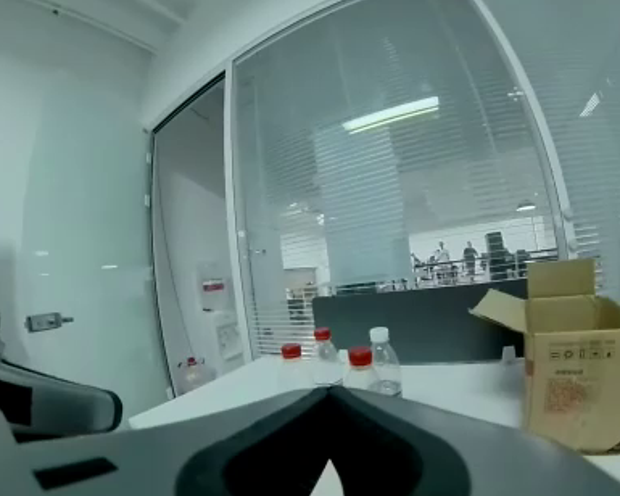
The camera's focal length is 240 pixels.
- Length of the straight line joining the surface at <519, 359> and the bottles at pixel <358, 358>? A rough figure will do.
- 24 inches
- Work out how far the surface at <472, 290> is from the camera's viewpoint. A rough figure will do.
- 24 inches
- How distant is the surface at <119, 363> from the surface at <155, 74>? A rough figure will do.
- 88 inches
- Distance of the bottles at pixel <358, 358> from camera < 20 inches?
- yes
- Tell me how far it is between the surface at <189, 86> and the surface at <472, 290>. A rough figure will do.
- 76 inches
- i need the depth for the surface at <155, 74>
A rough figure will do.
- 66 inches
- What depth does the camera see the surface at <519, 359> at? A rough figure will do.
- 21 inches
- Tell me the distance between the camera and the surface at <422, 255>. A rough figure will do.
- 30 inches
